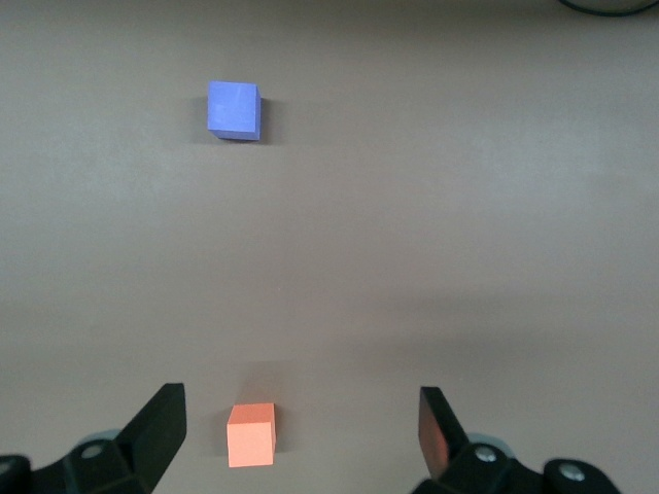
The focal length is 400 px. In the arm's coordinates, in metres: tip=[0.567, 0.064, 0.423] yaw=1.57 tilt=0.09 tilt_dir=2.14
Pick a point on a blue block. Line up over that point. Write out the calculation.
Blue block: pixel (234, 102)
Where the gripper would land: (301, 269)
Offset right in the picture ≈ -0.079 m
Offset up in the picture ≈ 0.221 m
Picture right, in the arm's axes = (cos(yaw), sin(yaw)) = (cos(1.57), sin(1.57)) = (0.001, 1.000)
Picture up, in the arm's axes = (-sin(yaw), cos(yaw)) = (-1.000, 0.001)
Move = offset right × picture right + offset up × picture up = -0.079 × (0.001, 1.000) + 0.221 × (-1.000, 0.001) = (-0.221, -0.079) m
Target = tip + move = (0.567, 0.064) + (-0.221, -0.079) = (0.346, -0.015) m
Length of the move = √((-0.221)² + (-0.079)²) = 0.235 m
Already lined up (within 0.02 m)? 0.235 ≥ 0.02, so no
